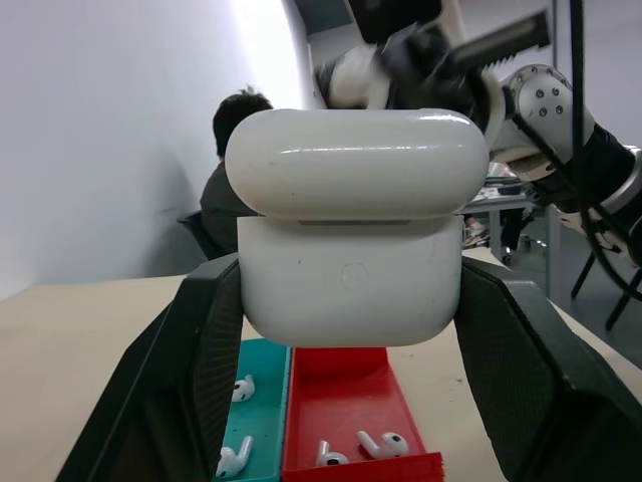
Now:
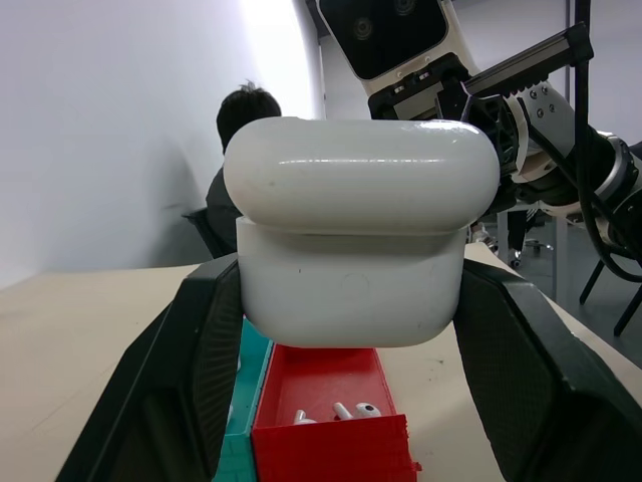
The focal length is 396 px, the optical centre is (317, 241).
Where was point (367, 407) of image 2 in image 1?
[394, 437]
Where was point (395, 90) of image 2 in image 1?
moved
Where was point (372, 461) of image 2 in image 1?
out of view
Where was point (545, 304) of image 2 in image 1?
on the gripper
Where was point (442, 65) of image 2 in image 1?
moved
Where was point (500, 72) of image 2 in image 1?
moved
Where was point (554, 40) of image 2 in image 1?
moved
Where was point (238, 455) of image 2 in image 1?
out of view
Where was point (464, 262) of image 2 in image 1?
on the gripper
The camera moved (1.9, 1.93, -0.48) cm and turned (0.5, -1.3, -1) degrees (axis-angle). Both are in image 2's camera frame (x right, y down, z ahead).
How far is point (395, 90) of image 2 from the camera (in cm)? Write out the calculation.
In image 1: it moved, so can't triangulate
Depth by eye ≈ 16.5 cm
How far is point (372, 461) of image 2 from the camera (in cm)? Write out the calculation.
In image 1: out of view, so can't triangulate
Depth by eye ≈ 17.6 cm
